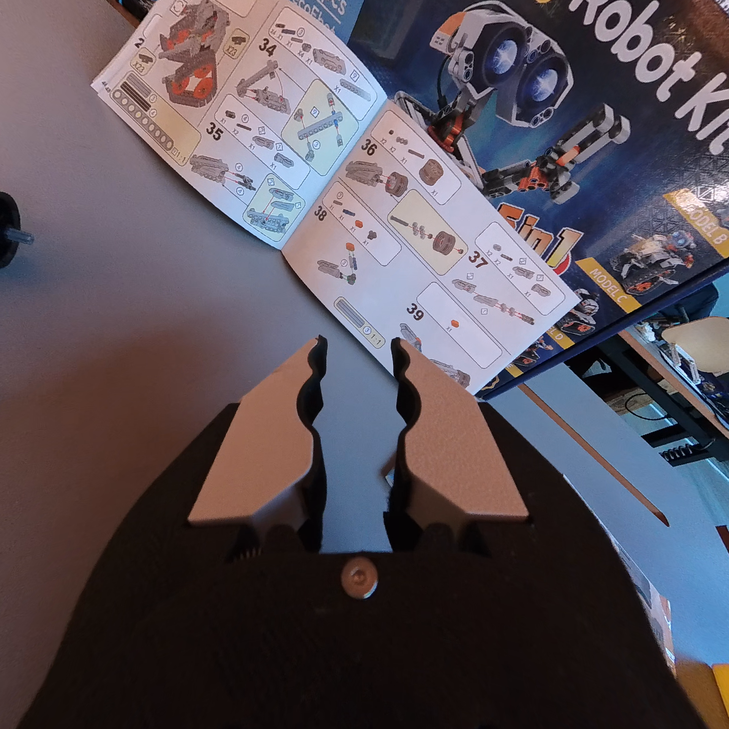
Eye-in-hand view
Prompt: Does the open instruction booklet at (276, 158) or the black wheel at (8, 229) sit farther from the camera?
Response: The open instruction booklet is more distant.

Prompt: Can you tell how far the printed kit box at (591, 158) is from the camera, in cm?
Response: Depth: 16.9 centimeters.

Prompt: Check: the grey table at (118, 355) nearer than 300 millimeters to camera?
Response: Yes

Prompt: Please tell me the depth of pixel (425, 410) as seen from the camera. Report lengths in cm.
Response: Close to 9.0 centimeters.

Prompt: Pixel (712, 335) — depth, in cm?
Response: It's roughly 143.5 centimeters from the lens.

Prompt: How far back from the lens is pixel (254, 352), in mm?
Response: About 177 millimeters from the camera.

